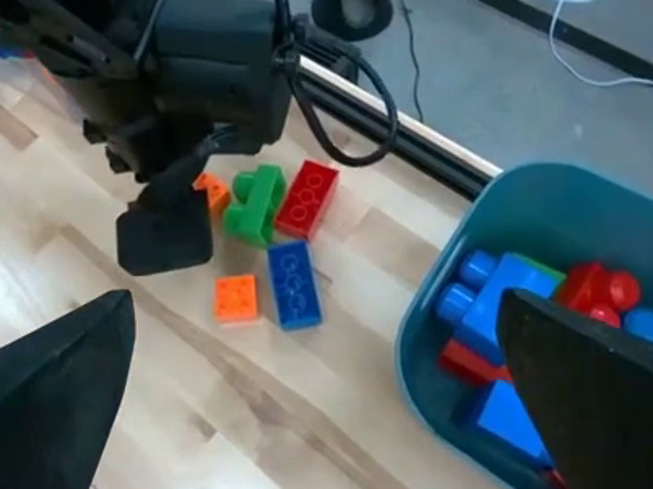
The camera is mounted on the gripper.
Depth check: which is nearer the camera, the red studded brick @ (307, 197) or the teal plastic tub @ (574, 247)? The teal plastic tub
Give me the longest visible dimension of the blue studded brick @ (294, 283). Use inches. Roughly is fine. Roughly 3in
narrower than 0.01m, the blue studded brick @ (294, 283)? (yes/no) No
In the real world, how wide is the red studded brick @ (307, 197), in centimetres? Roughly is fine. Roughly 3cm
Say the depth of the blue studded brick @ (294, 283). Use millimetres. Roughly 412mm
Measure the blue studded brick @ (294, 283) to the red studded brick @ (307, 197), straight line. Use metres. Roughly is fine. Roughly 0.08m
